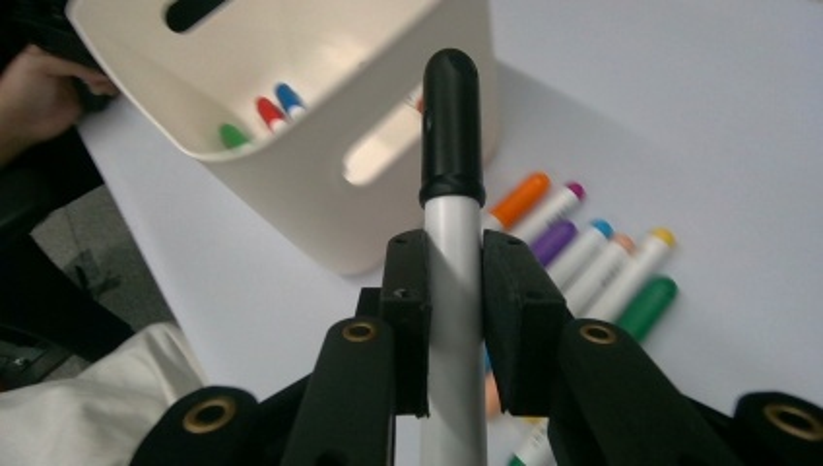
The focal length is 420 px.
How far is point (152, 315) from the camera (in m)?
1.212
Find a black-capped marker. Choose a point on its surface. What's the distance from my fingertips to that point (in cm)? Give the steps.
Where the fingertips would meet: at (444, 257), depth: about 11.2 cm
Black-capped marker: at (451, 146), depth: about 10.3 cm
Forward = object depth - fingertip depth = 10.3 - 11.2 = -0.9 cm
Right of the fingertips: about 0.1 cm
Down from the fingertips: about -2.8 cm
Straight-line distance = sqrt(forward^2 + right^2 + down^2) = sqrt((-0.9)^2 + 0.1^2 + (-2.8)^2) = 2.9 cm
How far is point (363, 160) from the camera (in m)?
0.342
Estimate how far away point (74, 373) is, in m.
1.162
